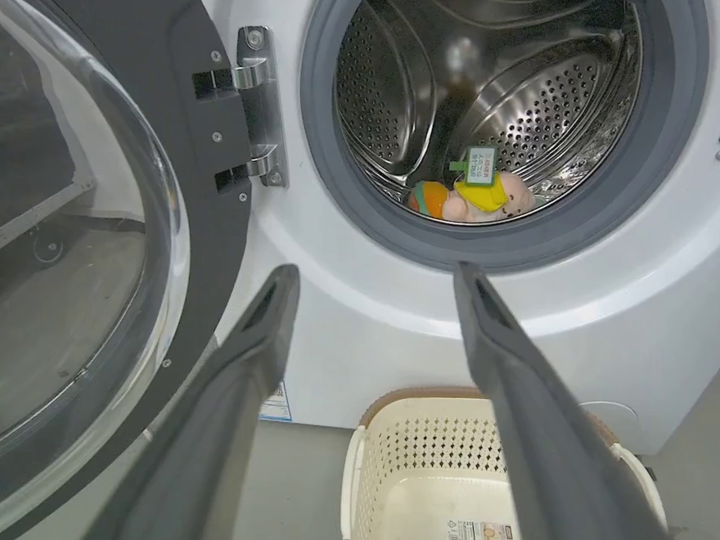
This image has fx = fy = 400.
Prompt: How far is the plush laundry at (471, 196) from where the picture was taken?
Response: Close to 507 millimetres.

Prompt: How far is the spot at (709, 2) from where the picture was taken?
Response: Close to 262 millimetres.

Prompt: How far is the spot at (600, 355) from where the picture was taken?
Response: Close to 446 millimetres.

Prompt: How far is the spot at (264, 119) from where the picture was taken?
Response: Close to 367 millimetres.

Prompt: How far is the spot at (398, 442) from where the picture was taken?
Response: Close to 541 millimetres.

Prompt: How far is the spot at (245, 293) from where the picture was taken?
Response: Close to 452 millimetres.

